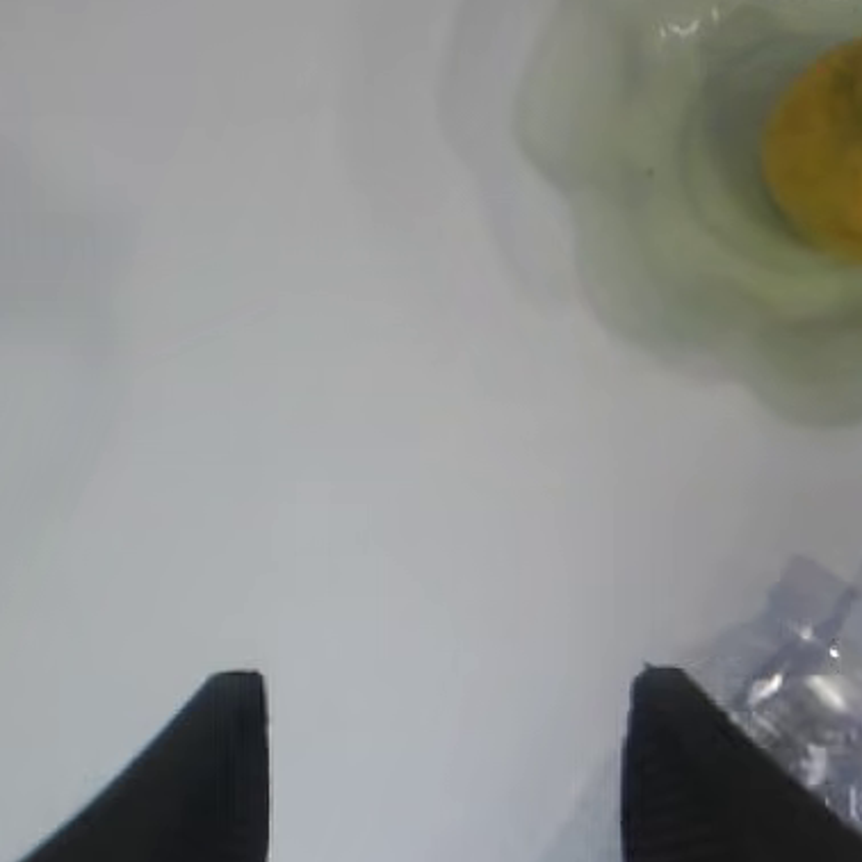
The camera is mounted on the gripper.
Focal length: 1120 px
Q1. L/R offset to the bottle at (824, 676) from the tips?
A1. Right 13.8 centimetres.

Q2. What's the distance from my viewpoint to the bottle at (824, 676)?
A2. 40.2 centimetres.

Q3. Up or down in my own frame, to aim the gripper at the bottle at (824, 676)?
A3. Down.

